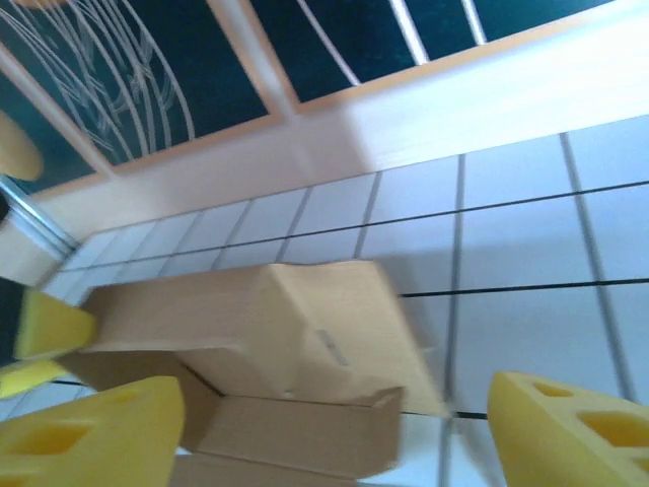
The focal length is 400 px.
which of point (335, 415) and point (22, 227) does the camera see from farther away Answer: point (22, 227)
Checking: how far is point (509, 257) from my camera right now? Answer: 33 cm
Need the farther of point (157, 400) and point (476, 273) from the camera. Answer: point (476, 273)
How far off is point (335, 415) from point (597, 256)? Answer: 23 cm
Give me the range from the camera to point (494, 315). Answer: 30 cm
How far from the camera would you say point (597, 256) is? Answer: 29 cm
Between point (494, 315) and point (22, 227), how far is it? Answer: 85 cm
